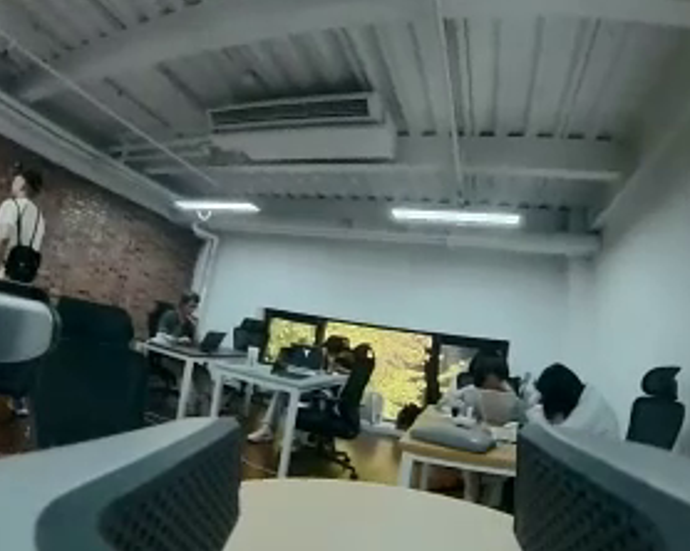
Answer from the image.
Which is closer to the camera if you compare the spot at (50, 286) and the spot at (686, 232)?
spot at (686, 232)

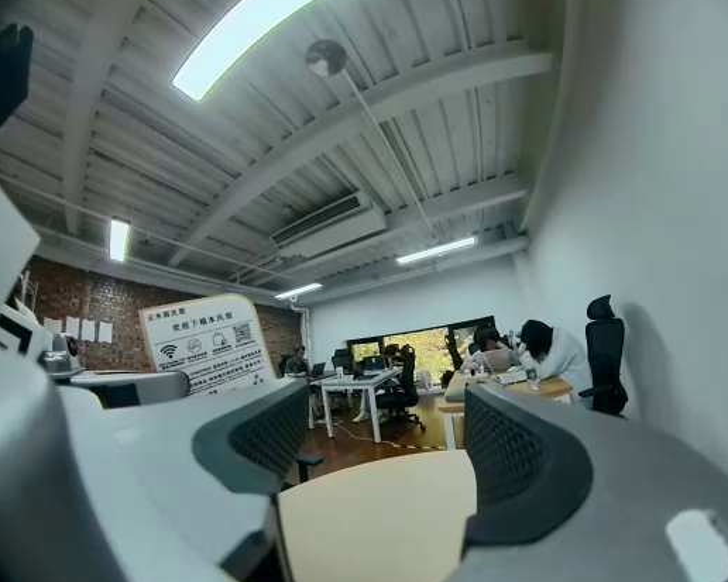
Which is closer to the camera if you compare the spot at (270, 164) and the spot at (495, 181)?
spot at (270, 164)

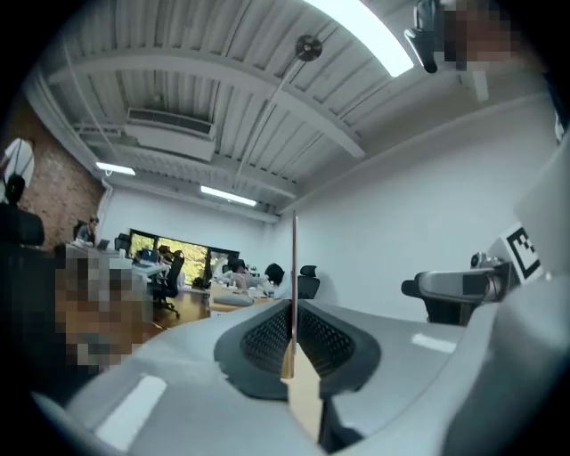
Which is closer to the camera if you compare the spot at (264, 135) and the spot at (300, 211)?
spot at (264, 135)

